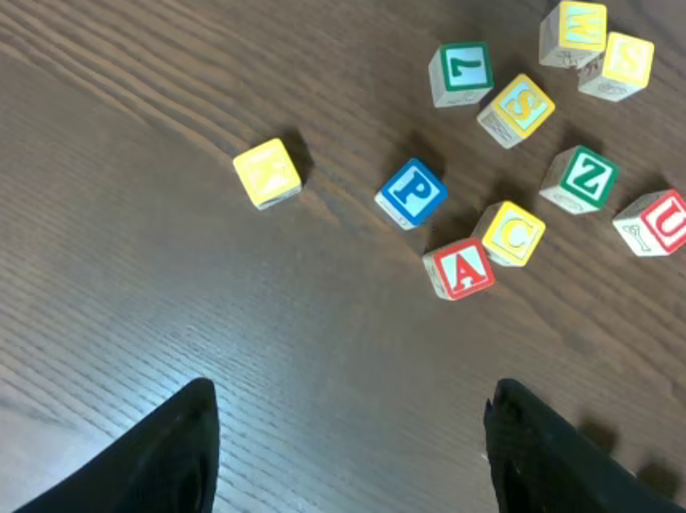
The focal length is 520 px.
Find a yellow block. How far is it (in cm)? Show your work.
Location: (266, 168)
Edge pixels: (254, 147), (280, 199)
Apparent span = sqrt((280 - 254)**2 + (199 - 147)**2) = 58 px
True span ~ 3.4 cm
Distance from the camera = focal length * true span / apparent span = 520 * 3.4 / 58 = 30.5 cm
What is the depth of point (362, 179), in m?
0.335
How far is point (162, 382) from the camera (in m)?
0.316
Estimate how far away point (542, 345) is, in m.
0.334
